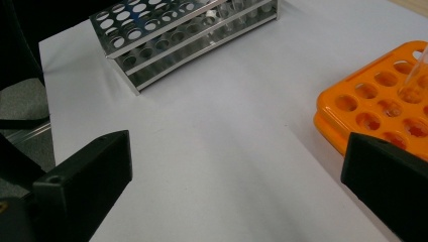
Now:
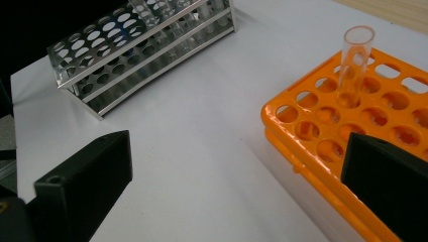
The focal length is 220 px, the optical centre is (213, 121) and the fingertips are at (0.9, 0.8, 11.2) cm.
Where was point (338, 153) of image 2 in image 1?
[402, 144]
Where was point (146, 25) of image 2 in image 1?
[196, 2]
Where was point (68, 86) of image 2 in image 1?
[115, 56]
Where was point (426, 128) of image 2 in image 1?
out of view
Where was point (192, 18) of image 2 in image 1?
[238, 1]
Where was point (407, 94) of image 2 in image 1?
out of view
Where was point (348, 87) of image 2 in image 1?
[411, 83]
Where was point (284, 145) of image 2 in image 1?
[338, 134]
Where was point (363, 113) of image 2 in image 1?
[426, 109]
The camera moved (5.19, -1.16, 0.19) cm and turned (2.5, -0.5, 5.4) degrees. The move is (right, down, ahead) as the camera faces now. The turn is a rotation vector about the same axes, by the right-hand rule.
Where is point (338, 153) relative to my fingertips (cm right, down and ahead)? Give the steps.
In image 1: (402, 144)
Lens distortion: small
Without the rotation = (402, 144) rotated by (-2.5, 0.5, -5.4) degrees = (408, 136)
Parallax in x = 408 - 338 = 70 px
Pixels from centre = 408 - 213 = 195 px
Depth = (focal length · move right - pixels from centre · move ahead) / parallax = (220 · 5.19 - 195 · 0.19) / 70 = (1141.8 - 37.05) / 70 = 1104.75 / 70 = 15.8 cm
Right of the camera = (x - centre x) · depth / focal length = (338 - 213) · 15.8 / 220 = 9.0 cm
Down from the camera = (y - centre y) · depth / focal length = (153 - 121) · 15.8 / 220 = 2.3 cm
From the fingertips = (right, down, depth) - fingertips = (9.0, 2.3, 15.8) - (0.9, 0.8, 11.2) = (8.1, 1.5, 4.6) cm
Would closing now pinch that exact spot? no
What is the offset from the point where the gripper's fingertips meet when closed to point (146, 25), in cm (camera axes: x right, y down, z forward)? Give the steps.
In image 1: (196, 2)
Lens distortion: small
Without the rotation = (196, 2) rotated by (-2.5, 0.5, -5.4) degrees = (188, 16)
Parallax in x = 188 - 146 = 42 px
Pixels from centre = 188 - 213 = -25 px
Depth = (focal length · move right - pixels from centre · move ahead) / parallax = (220 · 5.19 - (-25) · 0.19) / 42 = (1141.8 - (-4.75)) / 42 = 1146.55 / 42 = 27.3 cm
Right of the camera ≈ -8.3 cm
Down from the camera ≈ -12.1 cm
From the fingertips = (right, down, depth) - fingertips = (-8.3, -12.1, 27.3) - (0.9, 0.8, 11.2) = (-9.2, -12.9, 16.1) cm
Would closing now pinch that exact spot? no
